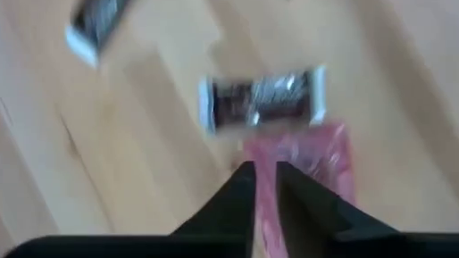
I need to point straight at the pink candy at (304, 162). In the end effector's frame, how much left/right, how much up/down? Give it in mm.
right: 24 millimeters, down: 23 millimeters

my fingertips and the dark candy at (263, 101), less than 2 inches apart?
no

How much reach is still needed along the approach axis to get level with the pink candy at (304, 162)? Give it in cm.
5.7 centimeters

